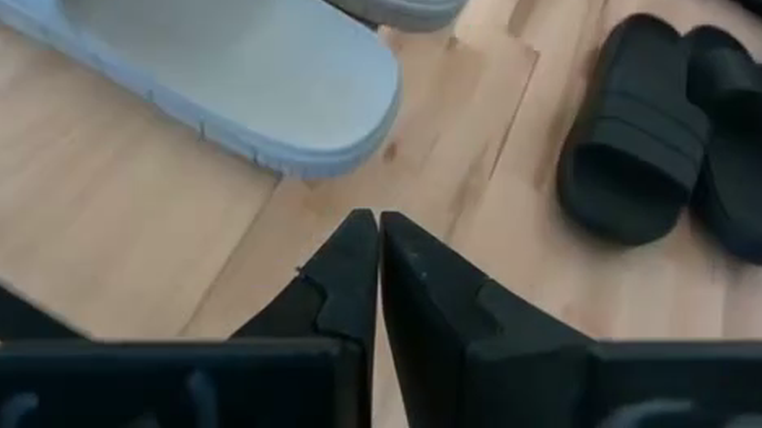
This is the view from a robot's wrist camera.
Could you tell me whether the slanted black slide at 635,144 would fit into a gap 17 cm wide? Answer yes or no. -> Yes.
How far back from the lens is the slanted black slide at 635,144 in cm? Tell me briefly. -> Depth: 47.0 cm.
